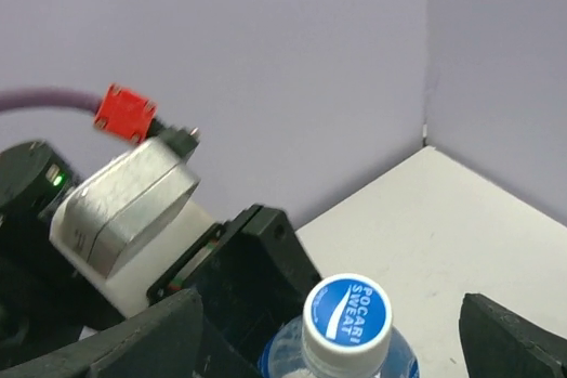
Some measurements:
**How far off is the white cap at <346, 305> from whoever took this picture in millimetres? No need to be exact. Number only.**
153

